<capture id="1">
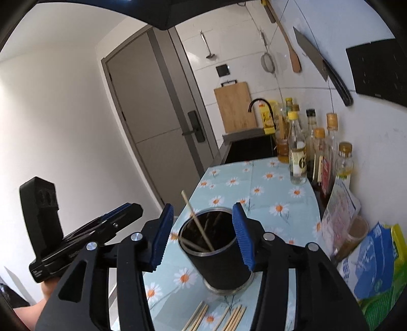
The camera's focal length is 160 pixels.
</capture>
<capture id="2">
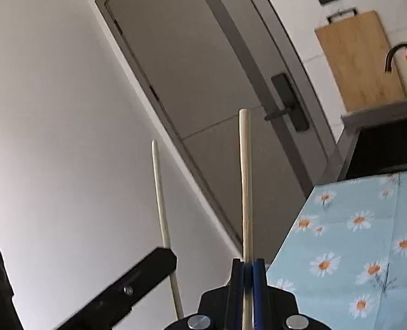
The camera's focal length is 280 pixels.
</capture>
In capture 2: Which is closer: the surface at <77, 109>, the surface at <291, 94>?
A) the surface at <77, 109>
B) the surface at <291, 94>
B) the surface at <291, 94>

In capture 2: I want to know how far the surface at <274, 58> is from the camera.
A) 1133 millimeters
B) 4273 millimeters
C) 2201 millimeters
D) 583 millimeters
A) 1133 millimeters

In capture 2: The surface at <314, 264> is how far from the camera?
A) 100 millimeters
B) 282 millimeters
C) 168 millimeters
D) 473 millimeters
D) 473 millimeters

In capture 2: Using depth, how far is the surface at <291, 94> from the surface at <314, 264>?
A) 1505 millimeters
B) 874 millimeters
B) 874 millimeters

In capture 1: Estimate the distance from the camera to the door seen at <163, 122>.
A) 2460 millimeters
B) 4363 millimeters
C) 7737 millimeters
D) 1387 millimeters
D) 1387 millimeters

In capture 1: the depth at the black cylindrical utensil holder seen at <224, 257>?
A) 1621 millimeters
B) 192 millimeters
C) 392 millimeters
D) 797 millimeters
B) 192 millimeters

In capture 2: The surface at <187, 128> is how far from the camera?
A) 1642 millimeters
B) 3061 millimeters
A) 1642 millimeters

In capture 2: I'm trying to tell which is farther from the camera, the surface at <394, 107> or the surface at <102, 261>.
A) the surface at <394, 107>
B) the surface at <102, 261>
B) the surface at <102, 261>

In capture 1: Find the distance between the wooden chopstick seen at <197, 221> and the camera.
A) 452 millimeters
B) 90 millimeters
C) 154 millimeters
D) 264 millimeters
D) 264 millimeters

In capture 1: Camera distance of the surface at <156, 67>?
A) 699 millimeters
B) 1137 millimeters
B) 1137 millimeters

